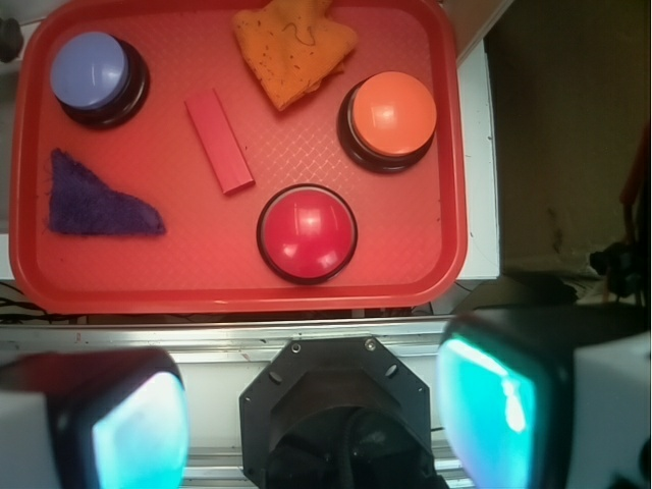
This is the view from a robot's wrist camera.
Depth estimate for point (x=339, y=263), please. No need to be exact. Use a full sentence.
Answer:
The range from the camera to point (x=339, y=263) is 27cm.
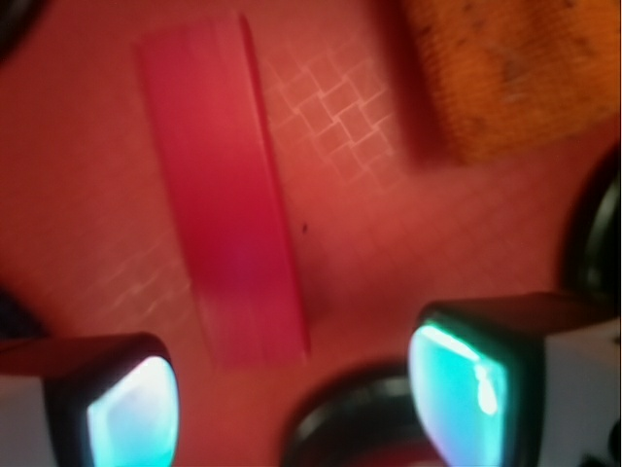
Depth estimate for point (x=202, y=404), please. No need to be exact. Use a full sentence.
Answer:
The range from the camera to point (x=202, y=404) is 11cm.
